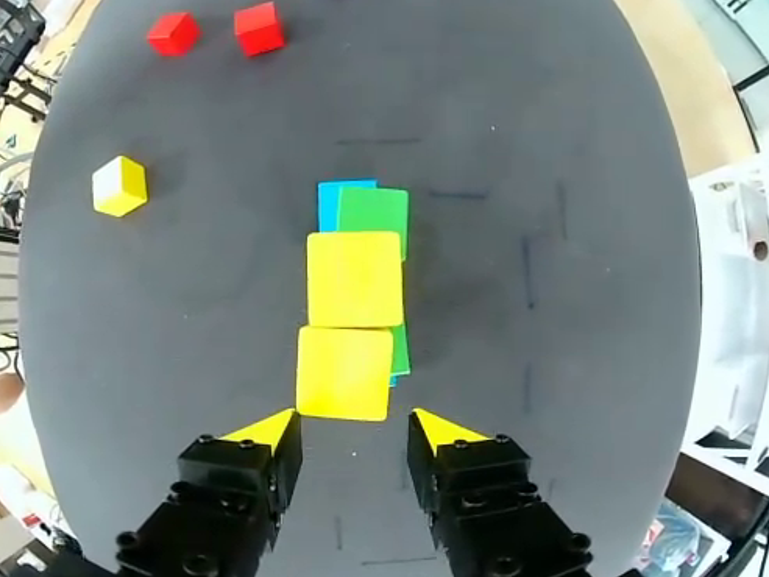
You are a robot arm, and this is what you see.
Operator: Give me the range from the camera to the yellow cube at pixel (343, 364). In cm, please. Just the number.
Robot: 10.3
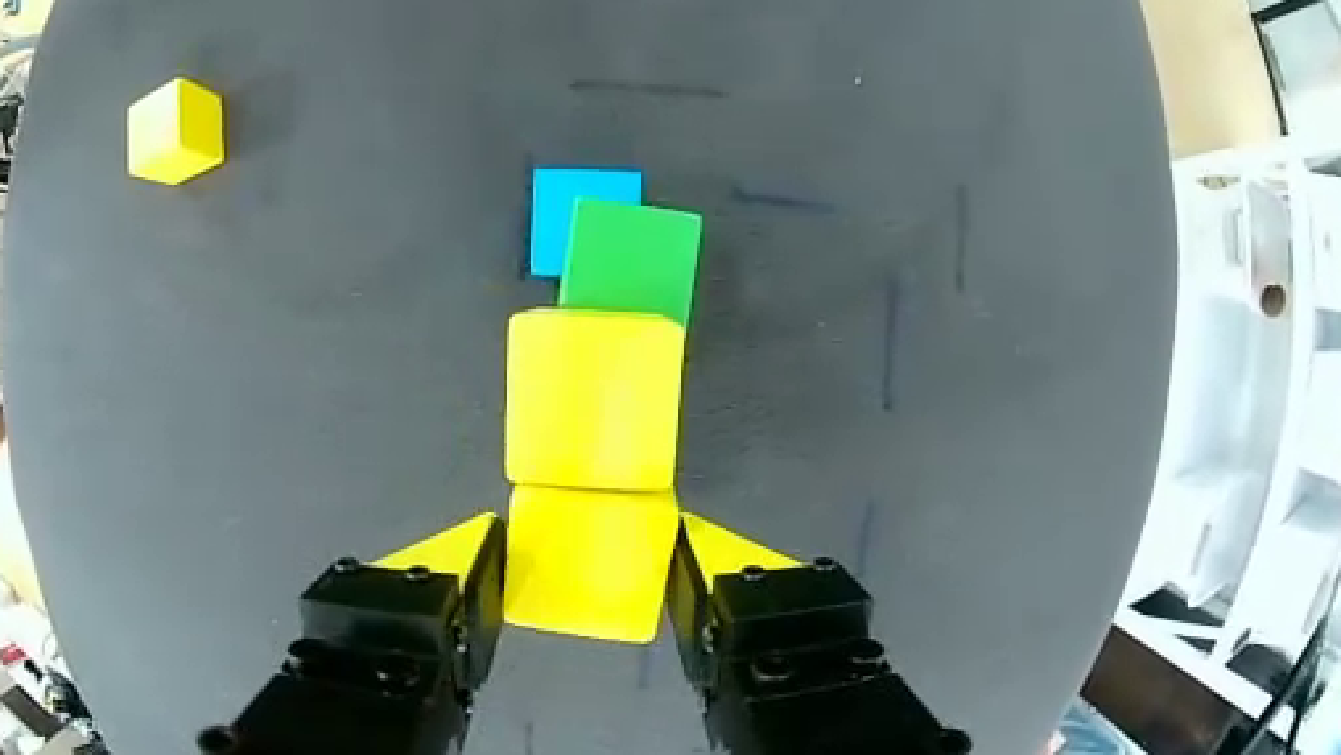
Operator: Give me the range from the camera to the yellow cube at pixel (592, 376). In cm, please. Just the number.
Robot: 9.3
